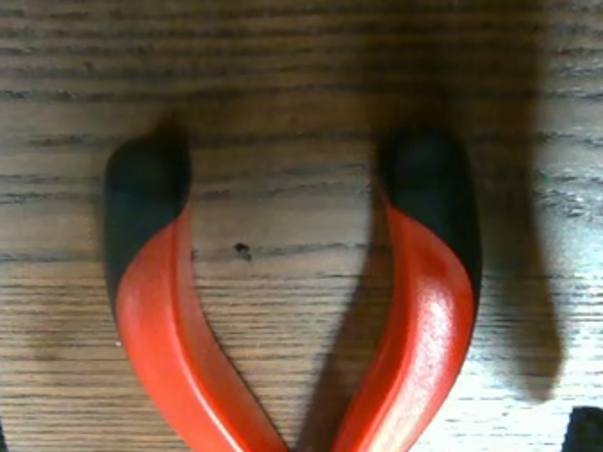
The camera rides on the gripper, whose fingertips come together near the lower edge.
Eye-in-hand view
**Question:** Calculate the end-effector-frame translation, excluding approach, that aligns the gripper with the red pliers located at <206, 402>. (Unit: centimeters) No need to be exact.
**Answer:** left by 1 / up by 1

